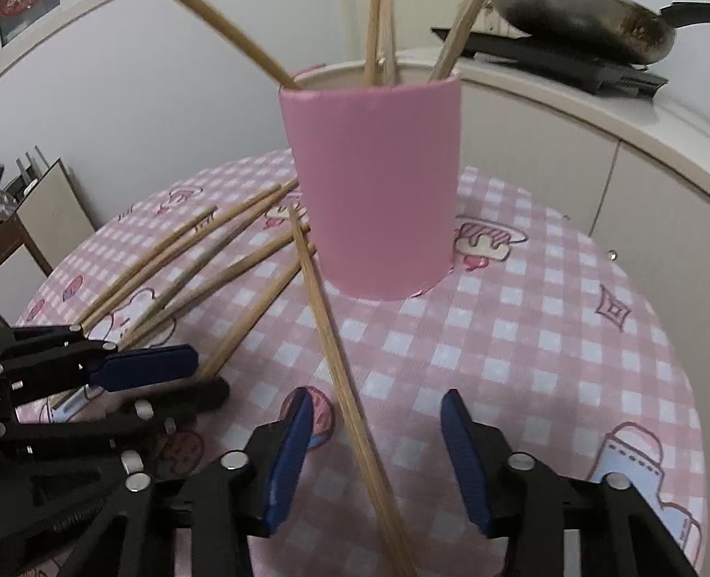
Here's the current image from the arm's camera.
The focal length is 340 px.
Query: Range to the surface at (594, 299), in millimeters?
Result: 158 mm
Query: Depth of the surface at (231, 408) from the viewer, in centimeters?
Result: 14.5 cm
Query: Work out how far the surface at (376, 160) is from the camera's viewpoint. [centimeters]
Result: 12.2 cm
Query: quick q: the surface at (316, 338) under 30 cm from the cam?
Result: yes
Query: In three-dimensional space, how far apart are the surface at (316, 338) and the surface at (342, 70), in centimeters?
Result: 14.2 cm
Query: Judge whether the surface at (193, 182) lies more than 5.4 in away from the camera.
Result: yes
